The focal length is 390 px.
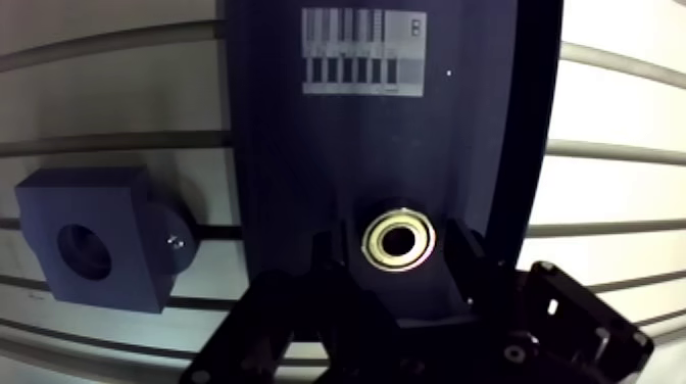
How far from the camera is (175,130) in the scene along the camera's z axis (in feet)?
0.554

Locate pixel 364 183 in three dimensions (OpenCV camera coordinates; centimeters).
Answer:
(1.7, -0.6, 17.6)

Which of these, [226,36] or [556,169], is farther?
[556,169]

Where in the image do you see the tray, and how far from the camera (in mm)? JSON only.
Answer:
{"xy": [307, 153], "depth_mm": 170}

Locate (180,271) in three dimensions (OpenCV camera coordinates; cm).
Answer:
(-7.7, 3.9, 19.3)

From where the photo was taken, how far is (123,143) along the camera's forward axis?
0.574ft

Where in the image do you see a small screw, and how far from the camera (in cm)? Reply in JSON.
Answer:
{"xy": [176, 242], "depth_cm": 18.5}

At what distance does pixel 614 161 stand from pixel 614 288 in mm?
108

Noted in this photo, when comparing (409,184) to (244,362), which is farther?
(409,184)

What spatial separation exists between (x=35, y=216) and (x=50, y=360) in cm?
16.7

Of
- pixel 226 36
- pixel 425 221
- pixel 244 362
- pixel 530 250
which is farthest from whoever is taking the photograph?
pixel 530 250

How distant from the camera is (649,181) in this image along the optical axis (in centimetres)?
18.4

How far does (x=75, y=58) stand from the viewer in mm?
151

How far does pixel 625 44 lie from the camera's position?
0.486 feet

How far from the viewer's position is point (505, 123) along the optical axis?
0.536 feet

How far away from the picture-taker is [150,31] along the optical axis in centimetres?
15.3

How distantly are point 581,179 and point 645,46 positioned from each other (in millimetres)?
85

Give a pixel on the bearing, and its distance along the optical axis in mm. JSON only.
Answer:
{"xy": [375, 240], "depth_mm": 174}

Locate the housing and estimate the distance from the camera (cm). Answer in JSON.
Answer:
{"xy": [112, 204], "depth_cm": 15.9}

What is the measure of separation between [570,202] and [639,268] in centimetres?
10.6

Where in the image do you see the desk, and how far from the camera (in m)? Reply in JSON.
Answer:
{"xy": [112, 103], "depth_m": 0.162}

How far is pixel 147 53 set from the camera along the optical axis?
15.3cm
